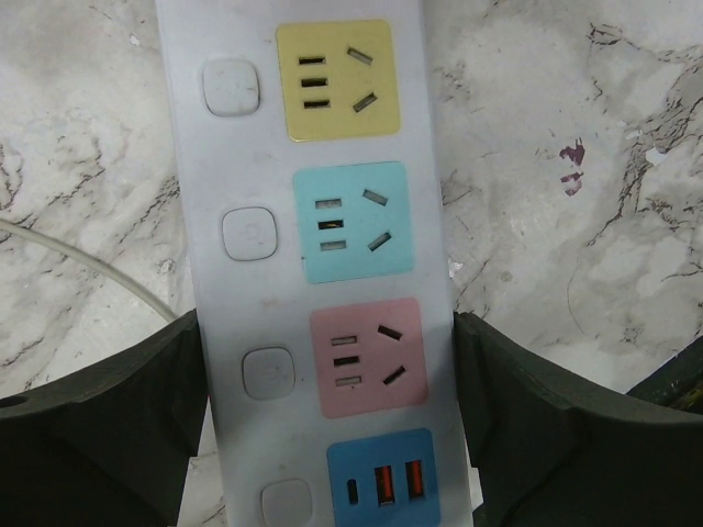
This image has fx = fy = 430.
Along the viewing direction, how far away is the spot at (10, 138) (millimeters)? approximately 149 millimeters
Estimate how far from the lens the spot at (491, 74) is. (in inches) approximately 6.4 inches
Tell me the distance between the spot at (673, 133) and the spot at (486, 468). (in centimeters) approximately 15.2 centimeters
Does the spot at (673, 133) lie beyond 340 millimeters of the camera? no
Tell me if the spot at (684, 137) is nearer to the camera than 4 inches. no
